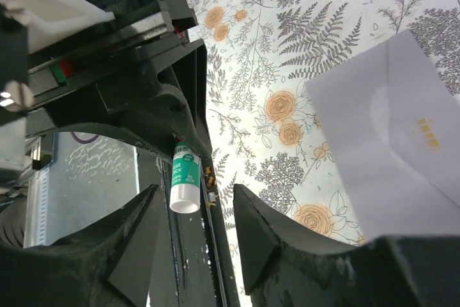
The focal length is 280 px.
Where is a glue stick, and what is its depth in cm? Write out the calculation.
Pixel: (186, 162)
Opposite edges: (171, 176), (199, 177)
Size in pixels = √((199 - 171)² + (177 - 176)²) = 28 px
True size ≈ 1.8 cm
Distance from the camera = focal length · true size / size in pixels = 280 · 1.8 / 28 = 18.0 cm
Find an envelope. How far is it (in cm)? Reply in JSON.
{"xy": [389, 112], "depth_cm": 27.2}
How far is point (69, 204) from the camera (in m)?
0.610
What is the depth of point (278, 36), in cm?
37.3
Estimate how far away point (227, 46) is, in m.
0.427
